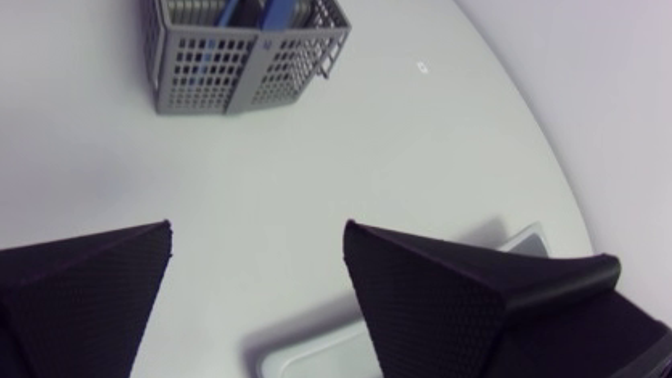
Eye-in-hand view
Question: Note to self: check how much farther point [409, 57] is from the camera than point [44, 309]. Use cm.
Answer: Something like 46.0 cm.

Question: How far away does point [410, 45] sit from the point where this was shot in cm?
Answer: Somewhere near 51.7 cm.

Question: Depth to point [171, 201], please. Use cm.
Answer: That's 27.4 cm.

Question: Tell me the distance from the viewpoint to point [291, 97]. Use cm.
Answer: It's 35.0 cm away.

